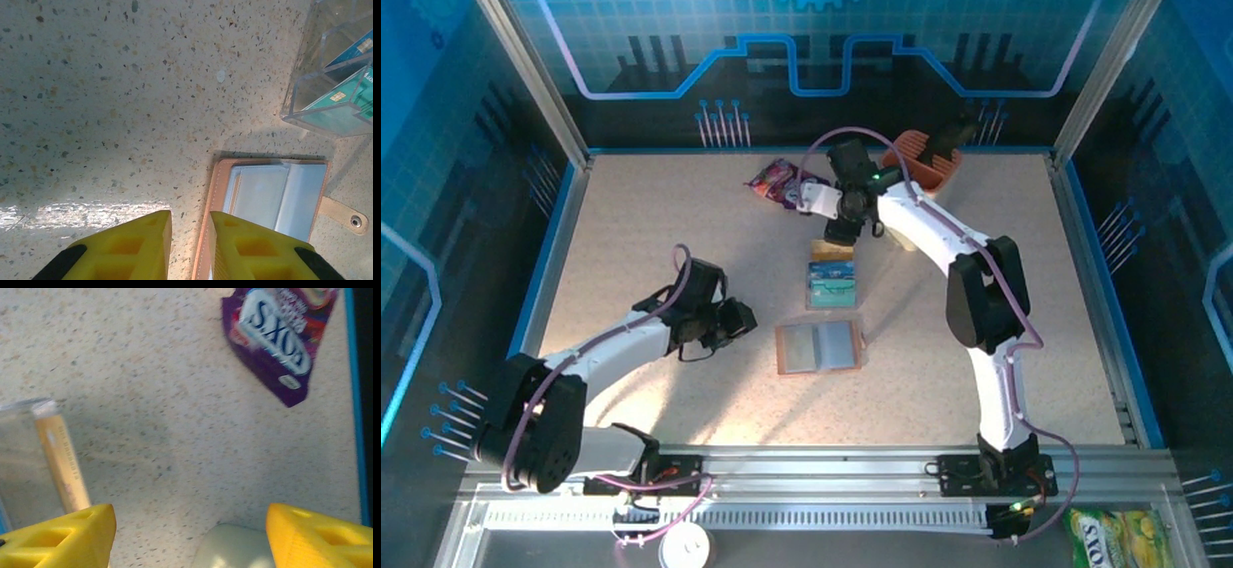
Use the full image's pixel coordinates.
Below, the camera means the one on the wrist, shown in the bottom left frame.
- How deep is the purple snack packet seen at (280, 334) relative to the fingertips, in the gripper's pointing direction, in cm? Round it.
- 13 centimetres or so.
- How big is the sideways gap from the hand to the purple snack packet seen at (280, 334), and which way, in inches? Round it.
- Something like 3 inches to the right.
